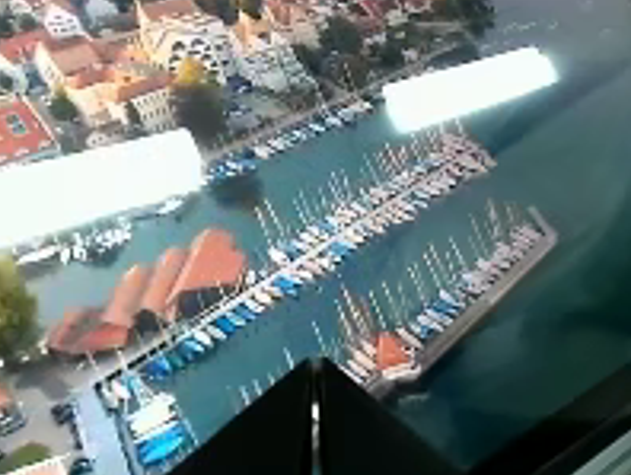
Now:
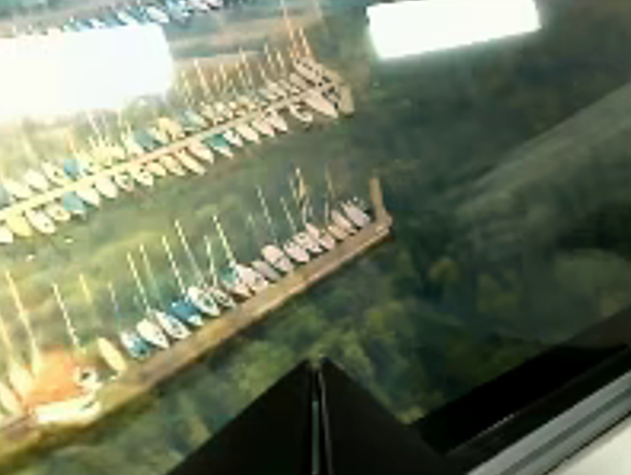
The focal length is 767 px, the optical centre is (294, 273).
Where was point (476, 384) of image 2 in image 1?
[487, 453]
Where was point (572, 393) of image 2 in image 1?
[583, 451]
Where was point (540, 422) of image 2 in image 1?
out of view
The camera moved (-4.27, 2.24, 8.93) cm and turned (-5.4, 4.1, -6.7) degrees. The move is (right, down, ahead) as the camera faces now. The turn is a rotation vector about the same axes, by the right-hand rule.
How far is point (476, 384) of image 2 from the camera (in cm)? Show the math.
In image 1: (487, 453)
Lens distortion: small
With the camera's turn undone = (487, 453) rotated by (5.4, -4.1, 6.7) degrees = (409, 394)
Shift in x = 409 − 476 = -67 px
Pixels from centre = 409 − 294 = 115 px
Depth = (focal length × move right − pixels from centre × move ahead) ÷ shift = (767 × (-4.27) − 115 × 8.93) ÷ (-67) = (-3275.09 − 1026.95) ÷ (-67) = -4302.04 ÷ (-67) = 64.2 cm
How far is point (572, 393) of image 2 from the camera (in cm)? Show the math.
In image 1: (583, 451)
Lens distortion: small
With the camera's turn undone = (583, 451) rotated by (5.4, -4.1, 6.7) degrees = (500, 401)
Shift in x = 500 − 572 = -72 px
Pixels from centre = 500 − 294 = 206 px
Depth = (focal length × move right − pixels from centre × move ahead) ÷ shift = (767 × (-4.27) − 206 × 8.93) ÷ (-72) = (-3275.09 − 1839.58) ÷ (-72) = -5114.67 ÷ (-72) = 71.0 cm
